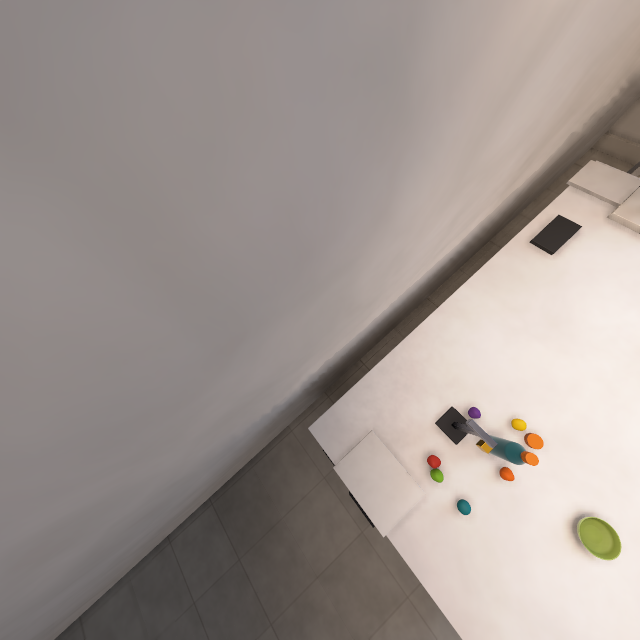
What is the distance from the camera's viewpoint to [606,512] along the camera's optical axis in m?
0.751

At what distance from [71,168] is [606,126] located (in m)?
3.099

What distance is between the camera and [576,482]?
78.7 cm

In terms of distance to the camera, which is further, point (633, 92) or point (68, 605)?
point (633, 92)

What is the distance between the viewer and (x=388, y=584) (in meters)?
1.349

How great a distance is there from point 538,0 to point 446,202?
0.318 m

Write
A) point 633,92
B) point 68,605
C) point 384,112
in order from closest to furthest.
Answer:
point 384,112, point 68,605, point 633,92

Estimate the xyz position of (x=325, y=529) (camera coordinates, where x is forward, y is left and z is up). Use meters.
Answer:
(1.484, -0.036, -1.385)

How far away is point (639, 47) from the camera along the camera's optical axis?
2.483 feet

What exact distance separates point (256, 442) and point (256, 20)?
1.503 metres

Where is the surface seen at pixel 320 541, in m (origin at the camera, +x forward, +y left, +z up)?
(1.468, -0.003, -1.448)

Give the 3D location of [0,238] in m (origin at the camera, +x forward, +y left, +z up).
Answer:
(0.133, 0.190, 0.048)

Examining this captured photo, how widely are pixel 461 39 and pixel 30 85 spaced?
0.388m

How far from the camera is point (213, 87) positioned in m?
0.148

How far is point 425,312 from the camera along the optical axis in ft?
6.020

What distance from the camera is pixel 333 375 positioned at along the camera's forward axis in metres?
1.446

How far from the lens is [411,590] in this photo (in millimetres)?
1324

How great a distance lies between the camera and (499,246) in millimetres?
1912

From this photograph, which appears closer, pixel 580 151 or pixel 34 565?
pixel 34 565

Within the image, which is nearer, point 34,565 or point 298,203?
point 298,203

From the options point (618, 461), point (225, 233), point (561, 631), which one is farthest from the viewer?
point (618, 461)

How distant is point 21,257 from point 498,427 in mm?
1238

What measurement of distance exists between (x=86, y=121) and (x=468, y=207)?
93.1 centimetres
